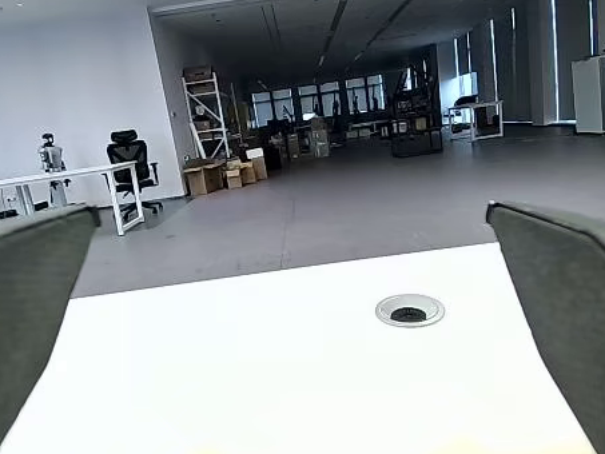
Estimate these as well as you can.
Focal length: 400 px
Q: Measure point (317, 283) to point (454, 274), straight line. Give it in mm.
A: Around 161 millimeters.
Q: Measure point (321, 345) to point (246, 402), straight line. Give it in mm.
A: Around 86 millimeters.
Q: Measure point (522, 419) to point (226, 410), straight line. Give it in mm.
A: Around 198 millimeters.
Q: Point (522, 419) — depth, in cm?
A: Around 24.9 centimeters.
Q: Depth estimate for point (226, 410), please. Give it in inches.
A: Around 11.9 inches.
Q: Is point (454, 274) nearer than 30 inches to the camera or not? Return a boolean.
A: True
